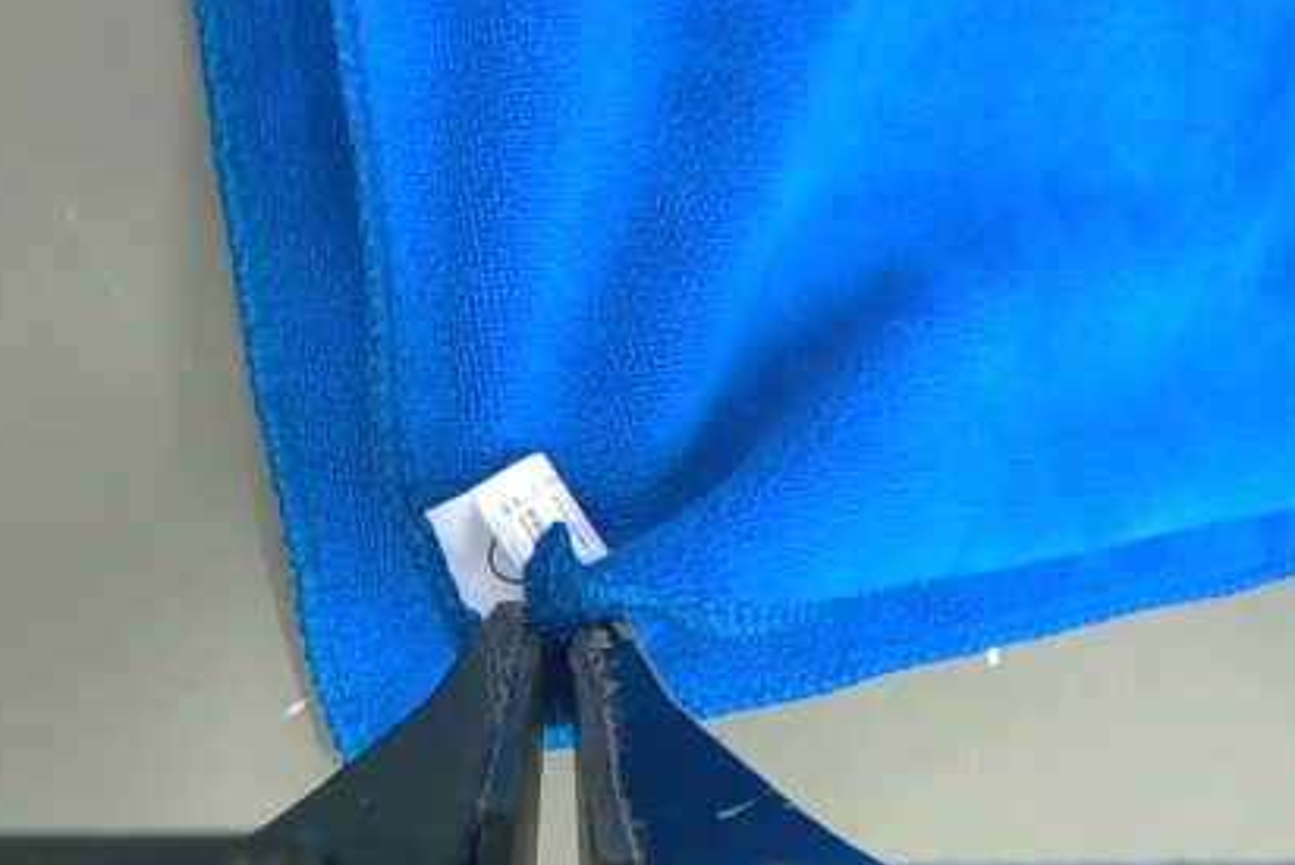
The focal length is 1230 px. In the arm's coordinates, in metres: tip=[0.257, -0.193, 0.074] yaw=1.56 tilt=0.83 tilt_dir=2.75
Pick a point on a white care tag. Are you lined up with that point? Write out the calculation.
White care tag: at (491, 526)
Where the gripper would land if it went straight down: (487, 590)
Error right in the picture: about 0.002 m
Error up in the picture: about 0.009 m
Picture right, in the arm's axes = (cos(yaw), sin(yaw)) = (cos(1.56), sin(1.56)) = (0.011, 1.000)
Picture up, in the arm's axes = (-sin(yaw), cos(yaw)) = (-1.000, 0.011)
Move = error right * picture right + error up * picture up = 0.002 * (0.011, 1.000) + 0.009 * (-1.000, 0.011) = (-0.009, 0.002) m
Target = tip + move = (0.257, -0.193) + (-0.009, 0.002) = (0.248, -0.191) m
Length of the move = sqrt((-0.009)^2 + 0.002^2) = 0.009 m
Lined up (within 0.02 m)? 0.009 < 0.02, so yes
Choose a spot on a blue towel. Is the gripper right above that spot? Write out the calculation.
Blue towel: at (953, 155)
Where the gripper would land if it went straight down: (487, 590)
Error right in the picture: about 0.098 m
Error up in the picture: about 0.068 m
Picture right, in the arm's axes = (cos(yaw), sin(yaw)) = (cos(1.56), sin(1.56)) = (0.011, 1.000)
Picture up, in the arm's axes = (-sin(yaw), cos(yaw)) = (-1.000, 0.011)
Move = error right * picture right + error up * picture up = 0.098 * (0.011, 1.000) + 0.068 * (-1.000, 0.011) = (-0.067, 0.099) m
Target = tip + move = (0.257, -0.193) + (-0.067, 0.099) = (0.190, -0.094) m
Length of the move = sqrt((-0.067)^2 + 0.099^2) = 0.120 m
Lined up (within 0.02 m)? 0.120 >= 0.02, so no
